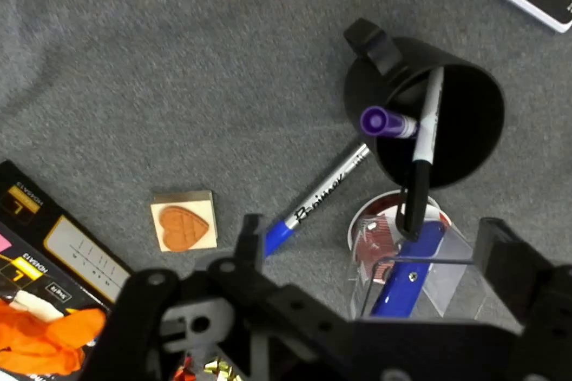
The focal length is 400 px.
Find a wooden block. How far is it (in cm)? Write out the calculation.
Pixel: (181, 209)
Edges: (155, 225), (215, 218)
Apparent span = √((215 - 155)² + (225 - 218)²) = 60 px
Physical span ≈ 5.3 cm
Distance from the camera = focal length × physical span / apparent span = 400 × 5.3 / 60 = 35.3 cm
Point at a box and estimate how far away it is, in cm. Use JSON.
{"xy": [58, 265], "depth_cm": 32.3}
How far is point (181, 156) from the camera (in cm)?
34.6
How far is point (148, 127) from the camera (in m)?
0.33
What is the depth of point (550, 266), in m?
0.12
